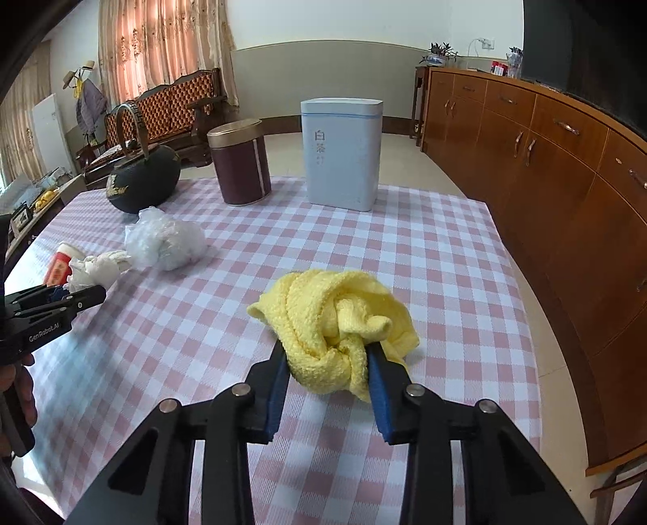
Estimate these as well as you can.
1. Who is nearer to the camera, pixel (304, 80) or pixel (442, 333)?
Pixel (442, 333).
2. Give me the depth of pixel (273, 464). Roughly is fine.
109 mm.
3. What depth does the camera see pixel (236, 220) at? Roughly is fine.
275 mm.
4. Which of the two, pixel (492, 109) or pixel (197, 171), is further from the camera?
Pixel (197, 171).
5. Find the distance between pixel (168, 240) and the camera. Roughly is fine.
195 mm.
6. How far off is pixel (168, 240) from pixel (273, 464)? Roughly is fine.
202 mm.
